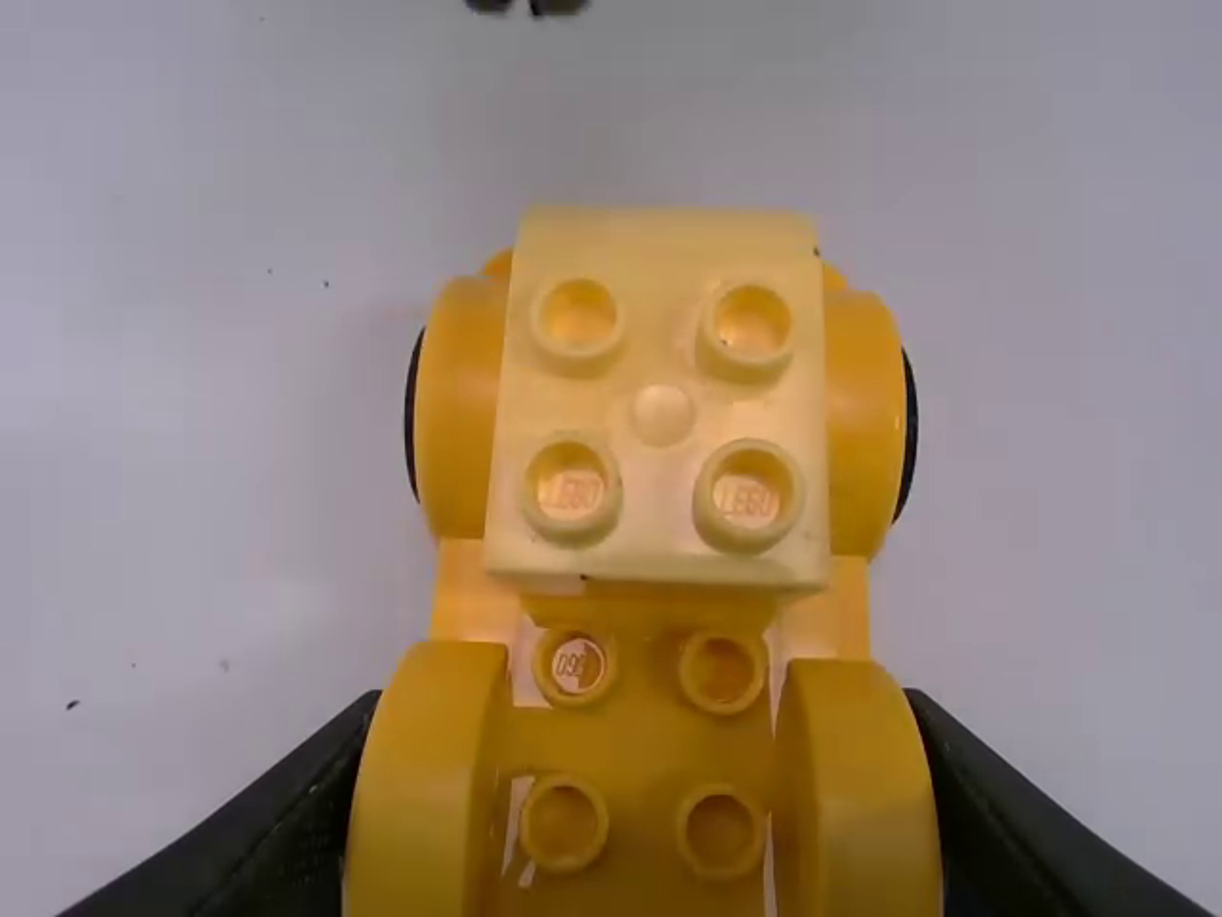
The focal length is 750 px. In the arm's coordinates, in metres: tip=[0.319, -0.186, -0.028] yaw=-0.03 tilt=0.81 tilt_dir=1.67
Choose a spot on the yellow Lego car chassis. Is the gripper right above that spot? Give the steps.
Yellow Lego car chassis: pixel (644, 763)
Where the gripper would land: (640, 735)
Gap right in the picture ≈ 0.004 m
Gap up in the picture ≈ -0.003 m
Picture right, in the arm's axes = (cos(yaw), sin(yaw)) = (cos(-0.03), sin(-0.03)) = (1.000, -0.030)
Picture up, in the arm's axes = (-sin(yaw), cos(yaw)) = (0.030, 1.000)
Move = gap right × picture right + gap up × picture up = 0.004 × (1.000, -0.030) + (-0.003) × (0.030, 1.000) = (0.004, -0.003) m
Goal = tip + move = (0.319, -0.186) + (0.004, -0.003) = (0.323, -0.189) m
Distance to move = √(0.004² + (-0.003)²) = 0.005 m
Lined up (within 0.02 m)? 0.005 < 0.02, so yes
